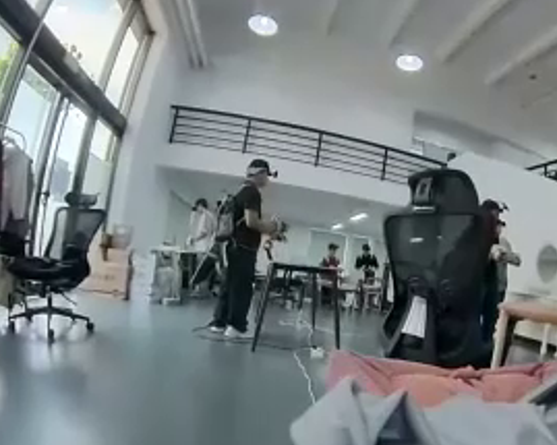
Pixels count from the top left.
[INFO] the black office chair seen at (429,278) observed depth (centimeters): 116
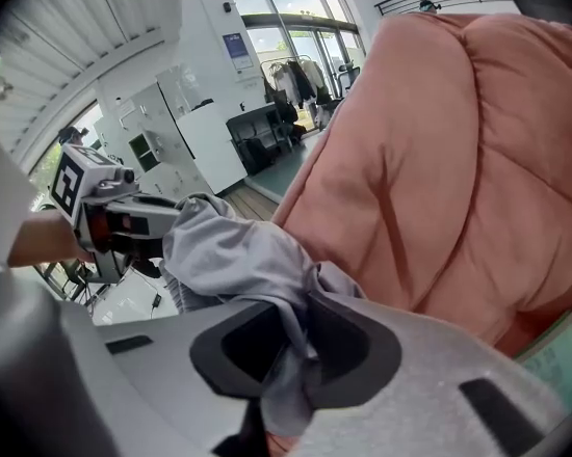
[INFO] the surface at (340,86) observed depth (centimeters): 201
